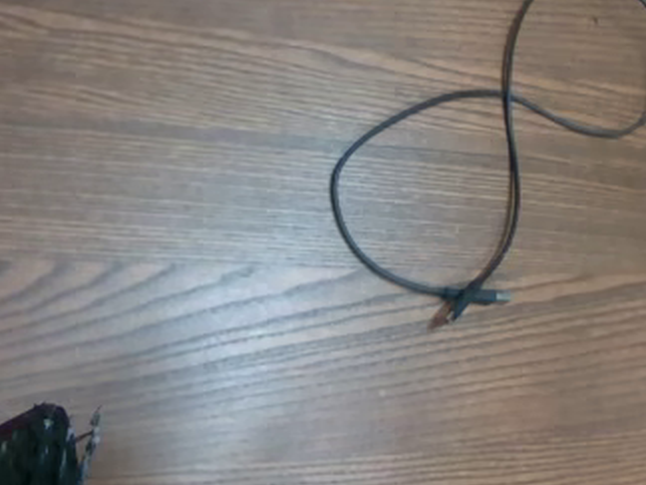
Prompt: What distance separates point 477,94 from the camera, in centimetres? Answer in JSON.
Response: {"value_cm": 48.9}

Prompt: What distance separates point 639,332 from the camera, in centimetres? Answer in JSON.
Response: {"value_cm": 48.3}

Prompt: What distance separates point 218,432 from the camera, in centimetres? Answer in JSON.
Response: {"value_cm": 40.3}

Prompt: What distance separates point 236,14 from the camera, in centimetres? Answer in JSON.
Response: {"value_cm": 45.7}

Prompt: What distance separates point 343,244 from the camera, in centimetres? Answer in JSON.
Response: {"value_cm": 44.3}

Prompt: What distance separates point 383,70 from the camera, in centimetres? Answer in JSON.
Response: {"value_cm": 47.5}

